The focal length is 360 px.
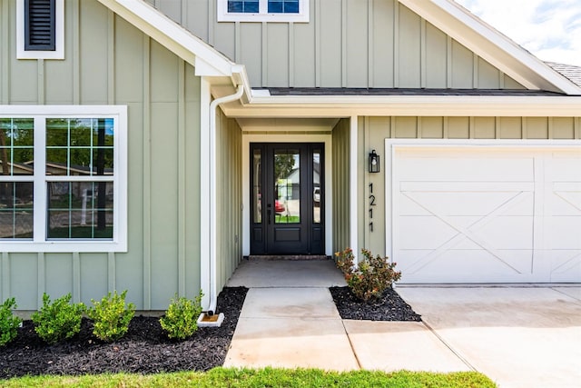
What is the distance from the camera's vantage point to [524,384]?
2.96m

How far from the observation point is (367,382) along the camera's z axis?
9.57 feet

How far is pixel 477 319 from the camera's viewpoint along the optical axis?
435 cm

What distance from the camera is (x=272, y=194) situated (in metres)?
7.83

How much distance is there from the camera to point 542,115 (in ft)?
18.5

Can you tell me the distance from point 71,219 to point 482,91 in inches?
244

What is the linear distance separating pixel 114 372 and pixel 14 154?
2953mm

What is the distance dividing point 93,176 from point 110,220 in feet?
1.84

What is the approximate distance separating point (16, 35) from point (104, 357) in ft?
12.5

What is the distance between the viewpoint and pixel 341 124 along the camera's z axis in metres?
6.55

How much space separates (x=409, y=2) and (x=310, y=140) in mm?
3129

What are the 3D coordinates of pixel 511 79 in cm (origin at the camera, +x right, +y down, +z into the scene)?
(364, -188, 594)

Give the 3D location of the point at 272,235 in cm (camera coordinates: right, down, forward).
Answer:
(-39, 91, 787)

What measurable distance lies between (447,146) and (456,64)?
4.58 ft

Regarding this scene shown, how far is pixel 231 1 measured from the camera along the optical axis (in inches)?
234

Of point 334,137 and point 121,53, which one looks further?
point 334,137

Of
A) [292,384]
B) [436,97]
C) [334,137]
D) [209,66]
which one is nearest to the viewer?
[292,384]

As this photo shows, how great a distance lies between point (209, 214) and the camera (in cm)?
441

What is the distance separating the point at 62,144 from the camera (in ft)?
14.2

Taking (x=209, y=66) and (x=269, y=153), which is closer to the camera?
(x=209, y=66)

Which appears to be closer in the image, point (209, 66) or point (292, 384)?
point (292, 384)

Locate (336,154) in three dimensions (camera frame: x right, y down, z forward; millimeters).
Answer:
(924, -805, 7270)

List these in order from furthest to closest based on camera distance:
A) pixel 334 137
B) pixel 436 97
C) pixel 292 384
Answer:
1. pixel 334 137
2. pixel 436 97
3. pixel 292 384
